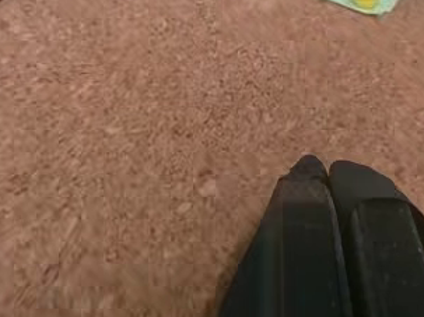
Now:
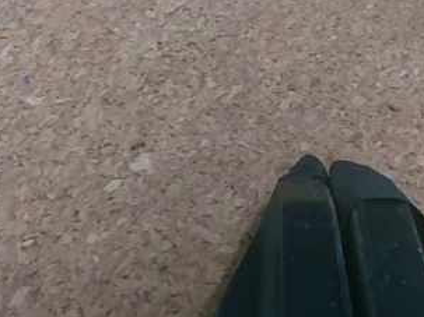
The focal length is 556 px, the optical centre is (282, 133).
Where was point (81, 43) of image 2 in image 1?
[153, 80]
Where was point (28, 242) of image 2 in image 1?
[112, 255]
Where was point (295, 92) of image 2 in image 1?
[343, 129]
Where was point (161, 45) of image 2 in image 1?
[223, 83]
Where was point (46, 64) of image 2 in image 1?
[123, 98]
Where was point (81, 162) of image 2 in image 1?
[156, 186]
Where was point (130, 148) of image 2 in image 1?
[199, 175]
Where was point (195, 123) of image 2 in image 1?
[255, 154]
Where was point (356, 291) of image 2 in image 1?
on the gripper
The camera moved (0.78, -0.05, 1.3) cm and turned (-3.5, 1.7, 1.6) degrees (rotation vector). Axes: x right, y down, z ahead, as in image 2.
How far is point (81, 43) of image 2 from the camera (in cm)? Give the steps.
Same point in image 1: (153, 80)
Lens distortion: small
Corrected for the turn = (153, 80) rotated by (3.5, -1.7, -1.6) degrees = (133, 49)
Disparity in x = 133 - 81 = 52 px
Pixels from centre = 133 - 282 = -149 px
Depth = (focal length * move right - pixels from centre * move ahead) / disparity = (556 * 0.78 - (-149) * 1.3) / 52 = (433.68 - (-193.7)) / 52 = 627.38 / 52 = 12.1 cm
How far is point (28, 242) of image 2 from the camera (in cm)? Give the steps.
Same point in image 1: (112, 255)
Lens distortion: small
Corrected for the turn = (112, 255) rotated by (3.5, -1.7, -1.6) degrees = (99, 226)
Disparity in x = 99 - 28 = 71 px
Pixels from centre = 99 - 282 = -183 px
Depth = (focal length * move right - pixels from centre * move ahead) / disparity = (556 * 0.78 - (-183) * 1.3) / 71 = (433.68 - (-237.9)) / 71 = 671.58 / 71 = 9.5 cm
